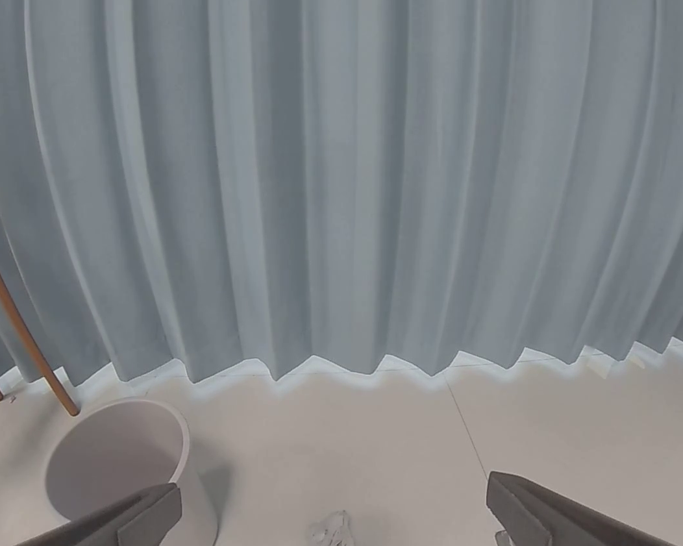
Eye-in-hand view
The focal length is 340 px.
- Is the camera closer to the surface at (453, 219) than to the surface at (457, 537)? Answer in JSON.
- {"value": false}
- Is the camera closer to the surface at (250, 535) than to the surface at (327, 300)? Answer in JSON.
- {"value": true}
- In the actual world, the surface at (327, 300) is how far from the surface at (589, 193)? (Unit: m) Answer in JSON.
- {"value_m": 0.611}
